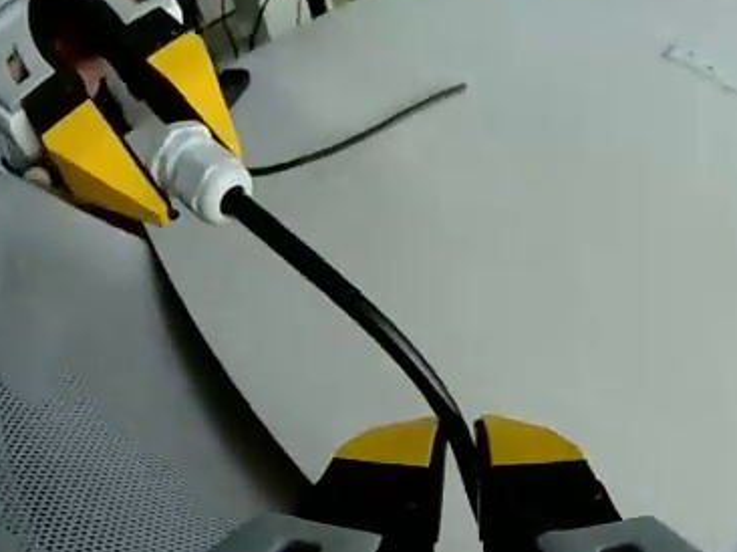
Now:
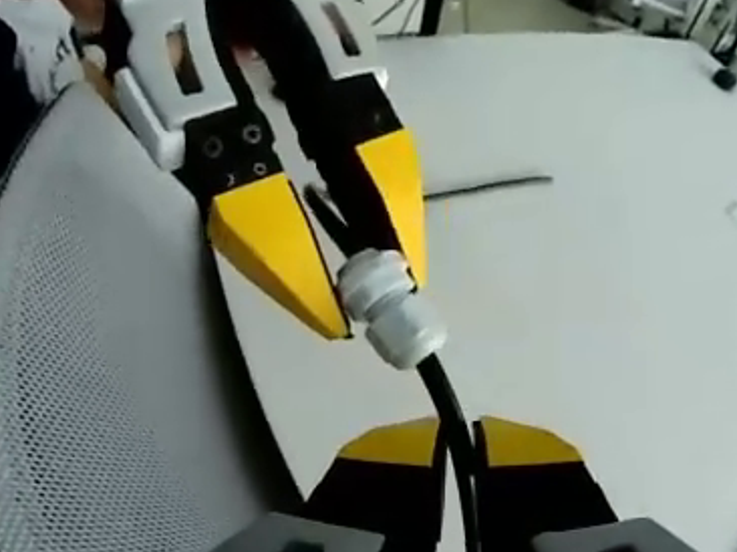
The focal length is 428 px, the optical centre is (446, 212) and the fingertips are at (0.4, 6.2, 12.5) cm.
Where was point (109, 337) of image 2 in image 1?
[83, 379]
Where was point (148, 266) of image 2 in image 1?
[105, 306]
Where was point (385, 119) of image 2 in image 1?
[178, 33]
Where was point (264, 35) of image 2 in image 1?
[73, 23]
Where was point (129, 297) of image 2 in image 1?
[92, 337]
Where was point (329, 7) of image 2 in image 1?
out of view
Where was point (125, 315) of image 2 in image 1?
[91, 353]
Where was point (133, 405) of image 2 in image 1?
[117, 432]
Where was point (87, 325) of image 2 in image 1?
[60, 373]
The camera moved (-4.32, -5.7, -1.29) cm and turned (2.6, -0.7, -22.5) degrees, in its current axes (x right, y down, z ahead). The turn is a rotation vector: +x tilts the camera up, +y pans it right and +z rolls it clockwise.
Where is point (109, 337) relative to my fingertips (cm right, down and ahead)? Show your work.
In image 1: (83, 379)
Lens distortion: too large to triangulate
Estimated depth ≈ 18.3 cm
Right of the camera ≈ -19.6 cm
Down from the camera ≈ 7.3 cm
Offset = (right, down, depth) - fingertips = (-19.6, 7.3, 18.3) - (0.4, 6.2, 12.5) = (-20.0, 1.1, 5.8) cm
Between the fingers? no
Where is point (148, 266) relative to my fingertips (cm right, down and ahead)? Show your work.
In image 1: (105, 306)
Lens distortion: too large to triangulate
Estimated depth ≈ 24.8 cm
Right of the camera ≈ -21.2 cm
Down from the camera ≈ 3.9 cm
Offset = (right, down, depth) - fingertips = (-21.2, 3.9, 24.8) - (0.4, 6.2, 12.5) = (-21.6, -2.3, 12.3) cm
Between the fingers? no
